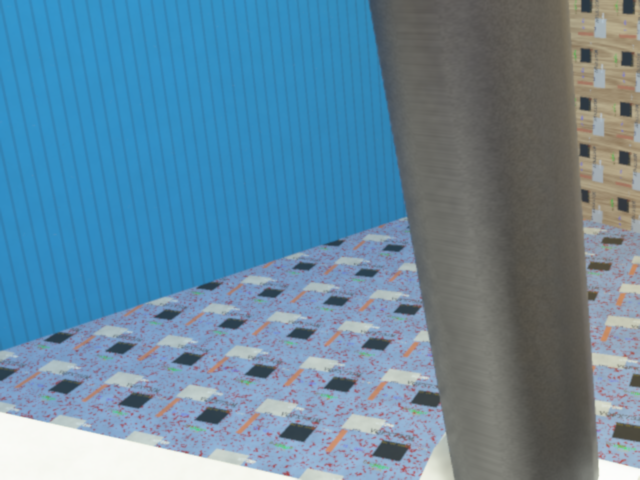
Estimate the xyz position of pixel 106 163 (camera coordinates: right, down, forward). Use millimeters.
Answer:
(-725, -260, 3051)

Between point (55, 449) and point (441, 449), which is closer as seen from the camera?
point (441, 449)

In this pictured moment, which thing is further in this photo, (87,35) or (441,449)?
(87,35)

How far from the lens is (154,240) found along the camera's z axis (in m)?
3.225

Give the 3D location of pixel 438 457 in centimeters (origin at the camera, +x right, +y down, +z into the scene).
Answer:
(5.5, 10.1, 41.8)

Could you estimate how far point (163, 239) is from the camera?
3.245 metres

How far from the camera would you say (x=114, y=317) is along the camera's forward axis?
3.167 m

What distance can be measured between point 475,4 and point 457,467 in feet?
0.672

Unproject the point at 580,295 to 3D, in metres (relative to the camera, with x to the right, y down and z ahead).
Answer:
(0.095, 0.020, 0.328)

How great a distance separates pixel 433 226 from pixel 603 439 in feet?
6.770

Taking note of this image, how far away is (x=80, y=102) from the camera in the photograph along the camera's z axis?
2.950 metres

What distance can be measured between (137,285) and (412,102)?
9.927ft

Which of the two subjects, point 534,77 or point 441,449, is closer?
point 534,77

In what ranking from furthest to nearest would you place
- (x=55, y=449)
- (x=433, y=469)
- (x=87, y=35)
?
1. (x=87, y=35)
2. (x=55, y=449)
3. (x=433, y=469)

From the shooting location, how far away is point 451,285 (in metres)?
0.319

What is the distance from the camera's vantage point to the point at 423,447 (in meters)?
2.239

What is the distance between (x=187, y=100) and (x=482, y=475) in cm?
291.7

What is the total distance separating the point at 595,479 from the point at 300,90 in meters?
3.140

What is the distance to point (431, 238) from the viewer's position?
313 mm

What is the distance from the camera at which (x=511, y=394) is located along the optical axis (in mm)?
336

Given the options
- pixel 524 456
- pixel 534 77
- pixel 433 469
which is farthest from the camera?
pixel 433 469

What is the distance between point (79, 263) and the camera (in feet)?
10.096

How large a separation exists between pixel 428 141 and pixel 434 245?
0.135ft
